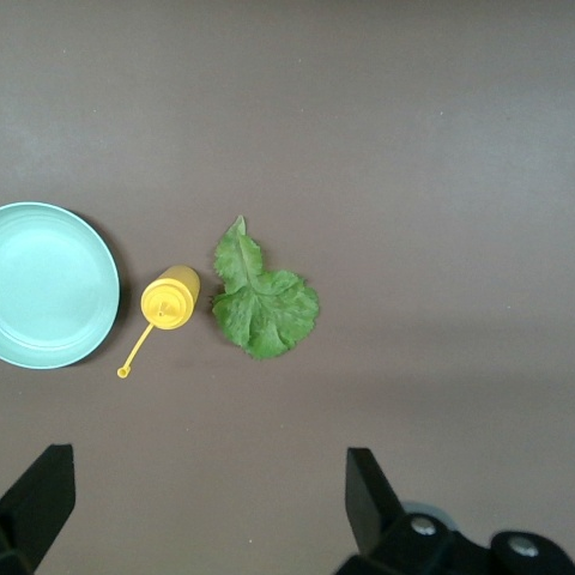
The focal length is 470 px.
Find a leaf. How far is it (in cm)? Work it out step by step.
Pixel: (267, 310)
Endpoints: (216, 258), (297, 341)
Size in pixels = √((297 − 216)² + (341 − 258)²) = 116 px
Actual size ≈ 14.0 cm
Distance from the camera = focal length × actual size ÷ size in pixels = 470 × 14.0 ÷ 116 = 56.7 cm
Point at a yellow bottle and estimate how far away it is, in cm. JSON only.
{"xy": [168, 298], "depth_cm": 41.0}
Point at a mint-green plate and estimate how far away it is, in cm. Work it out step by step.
Pixel: (35, 282)
Endpoints: (35, 203), (35, 368)
Size in pixels = 368 − 203 = 165 px
Actual size ≈ 19.7 cm
Distance from the camera = focal length × actual size ÷ size in pixels = 470 × 19.7 ÷ 165 = 56.1 cm
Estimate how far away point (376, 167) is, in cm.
53.3
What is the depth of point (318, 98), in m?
0.523
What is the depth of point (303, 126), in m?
0.528
